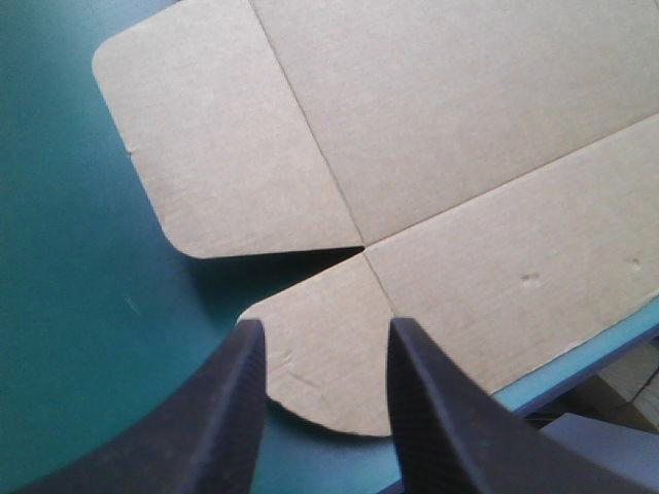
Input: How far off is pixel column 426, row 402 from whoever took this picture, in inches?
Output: 3 inches
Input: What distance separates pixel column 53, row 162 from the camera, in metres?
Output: 0.35 metres
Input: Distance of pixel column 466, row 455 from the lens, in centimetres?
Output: 7 centimetres
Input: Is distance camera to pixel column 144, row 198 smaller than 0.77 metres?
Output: yes
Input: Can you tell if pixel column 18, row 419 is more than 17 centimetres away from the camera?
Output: yes
